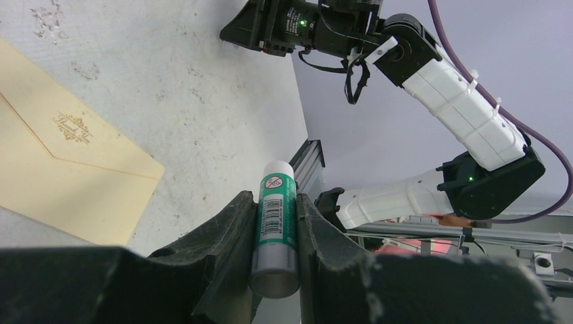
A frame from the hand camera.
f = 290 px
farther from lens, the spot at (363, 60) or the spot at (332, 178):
the spot at (332, 178)
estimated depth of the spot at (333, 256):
72 millimeters
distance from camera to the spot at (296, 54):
741 millimeters
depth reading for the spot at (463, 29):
627 millimeters
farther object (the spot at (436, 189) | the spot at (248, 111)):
the spot at (248, 111)
